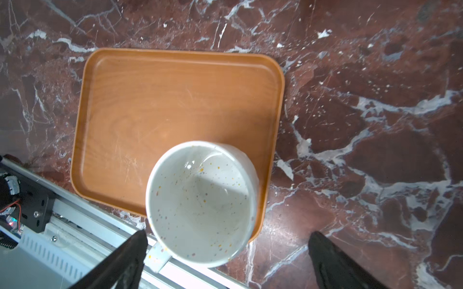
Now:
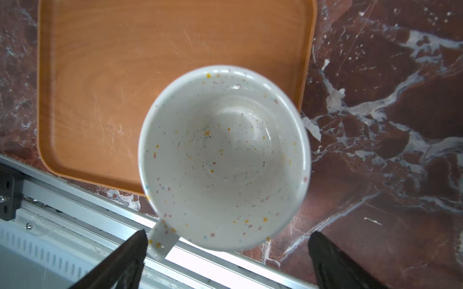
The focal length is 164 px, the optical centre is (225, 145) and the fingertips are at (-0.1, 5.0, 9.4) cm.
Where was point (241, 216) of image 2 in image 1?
[217, 241]
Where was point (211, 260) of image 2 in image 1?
[201, 279]
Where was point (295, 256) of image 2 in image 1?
[274, 280]
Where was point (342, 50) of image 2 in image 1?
[307, 109]
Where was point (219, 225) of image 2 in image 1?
[199, 247]
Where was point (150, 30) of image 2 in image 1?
[163, 89]
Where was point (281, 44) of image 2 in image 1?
[260, 103]
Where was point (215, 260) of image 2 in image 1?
[205, 279]
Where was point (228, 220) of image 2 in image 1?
[207, 244]
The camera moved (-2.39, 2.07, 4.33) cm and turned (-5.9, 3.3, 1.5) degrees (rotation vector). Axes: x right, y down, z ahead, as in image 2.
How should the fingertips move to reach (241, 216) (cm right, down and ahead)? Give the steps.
In image 1: (217, 241)
Lens distortion: small
Corrected for the turn = (217, 241) rotated by (5.9, -3.3, -1.5) degrees = (210, 220)
Disparity in x = 210 − 241 = -31 px
Pixels from centre = 210 − 225 = -15 px
Depth = (focal length × move right − pixels from centre × move ahead) / disparity = (164 × (-2.39) − (-15) × 4.33) / (-31) = (-391.96 − (-64.95)) / (-31) = -327.01 / (-31) = 10.5 cm
Right of the camera ≈ 1.1 cm
Down from the camera ≈ 4.3 cm
From the fingertips = (right, down, depth) − fingertips = (1.1, 4.3, 10.5) − (-0.1, 5.0, 9.4) = (1.2, -0.7, 1.1) cm
Would the fingertips close on that exact spot? maybe
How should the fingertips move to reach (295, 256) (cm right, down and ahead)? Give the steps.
In image 1: (274, 280)
Lens distortion: small
Corrected for the turn = (274, 280) rotated by (5.9, -3.3, -1.5) degrees = (264, 251)
Disparity in x = 264 − 295 = -31 px
Pixels from centre = 264 − 225 = 39 px
Depth = (focal length × move right − pixels from centre × move ahead) / disparity = (164 × (-2.39) − 39 × 4.33) / (-31) = (-391.96 − 168.87) / (-31) = -560.83 / (-31) = 18.1 cm
Right of the camera ≈ 7.8 cm
Down from the camera ≈ 11.6 cm
From the fingertips = (right, down, depth) − fingertips = (7.8, 11.6, 18.1) − (-0.1, 5.0, 9.4) = (7.9, 6.6, 8.7) cm
Would the fingertips close on that exact spot? no
